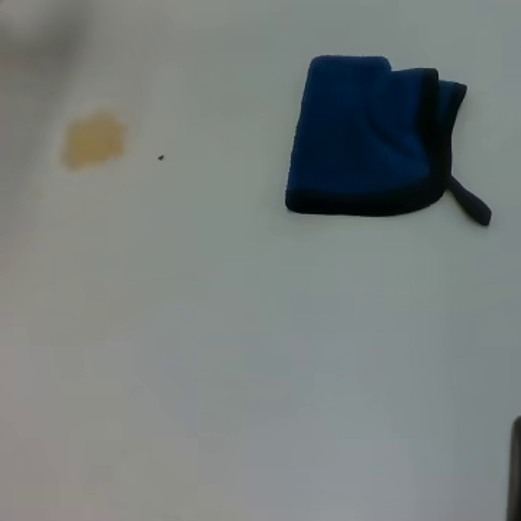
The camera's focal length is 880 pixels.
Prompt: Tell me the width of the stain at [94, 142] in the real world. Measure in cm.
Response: It measures about 4.6 centimeters.

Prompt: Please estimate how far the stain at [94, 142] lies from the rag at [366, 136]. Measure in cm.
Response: That's roughly 18.6 centimeters.

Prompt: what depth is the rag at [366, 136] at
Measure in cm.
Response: I'd estimate 57.7 centimeters.

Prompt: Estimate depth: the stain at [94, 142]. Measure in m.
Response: 0.599 meters.

